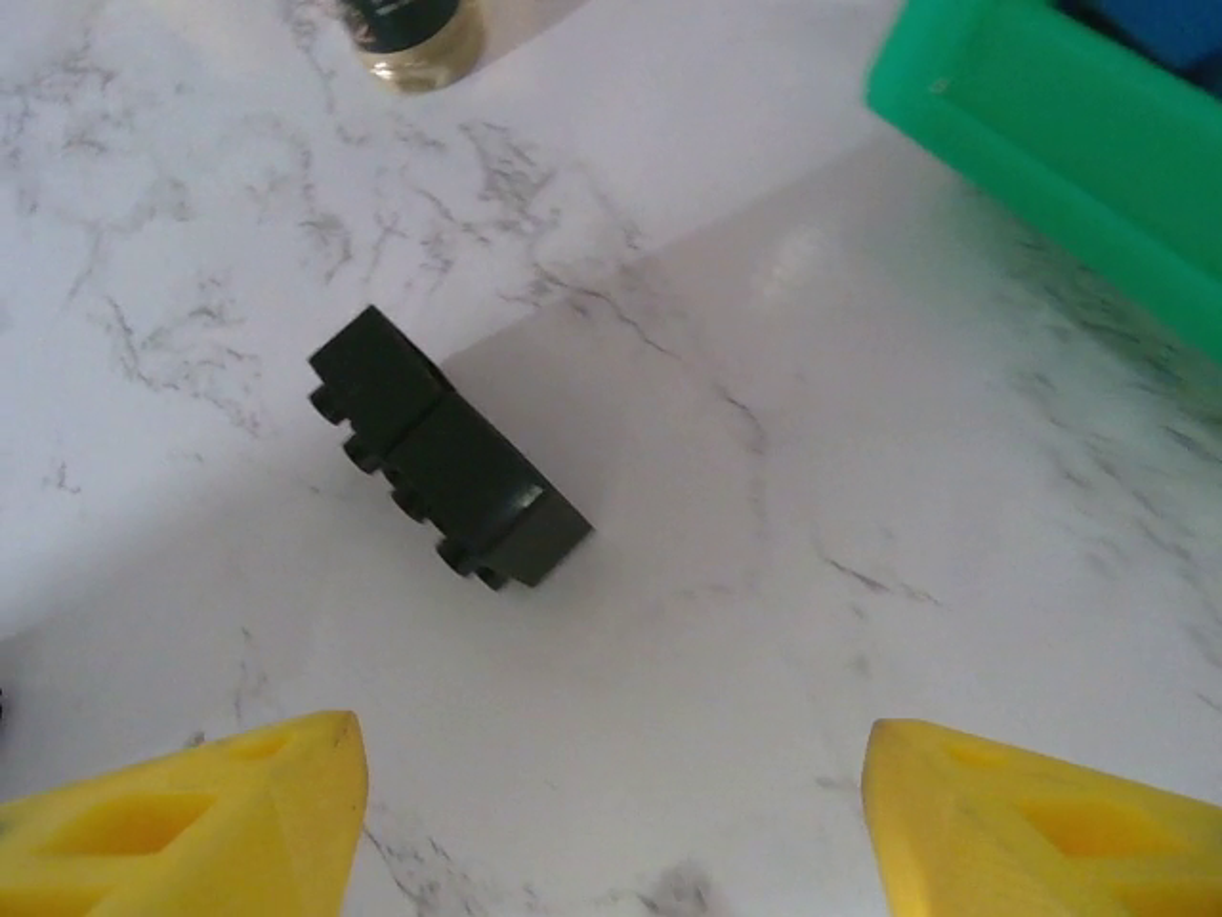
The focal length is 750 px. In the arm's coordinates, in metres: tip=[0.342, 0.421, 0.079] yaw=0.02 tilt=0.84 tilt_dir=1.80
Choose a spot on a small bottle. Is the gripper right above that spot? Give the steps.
Small bottle: pixel (417, 46)
Going straight down, the gripper lands at: (687, 760)
Offset right in the picture ≈ -0.067 m
Offset up in the picture ≈ 0.187 m
Picture right, in the arm's axes = (cos(yaw), sin(yaw)) = (cos(0.02), sin(0.02)) = (1.000, 0.020)
Picture up, in the arm's axes = (-sin(yaw), cos(yaw)) = (-0.020, 1.000)
Move = offset right · picture right + offset up · picture up = -0.067 · (1.000, 0.020) + 0.187 · (-0.020, 1.000) = (-0.071, 0.186) m
New position = tip + move = (0.342, 0.421) + (-0.071, 0.186) = (0.271, 0.607) m
Distance to move = √((-0.071)² + 0.186²) = 0.199 m
Lined up (within 0.02 m)? 0.199 ≥ 0.02, so no
